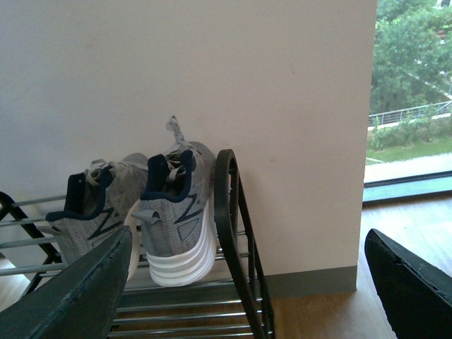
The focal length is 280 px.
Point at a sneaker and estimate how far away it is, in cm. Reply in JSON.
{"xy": [174, 212], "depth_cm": 29.9}
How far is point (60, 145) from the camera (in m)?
0.551
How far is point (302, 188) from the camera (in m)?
0.594
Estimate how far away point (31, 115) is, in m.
0.519
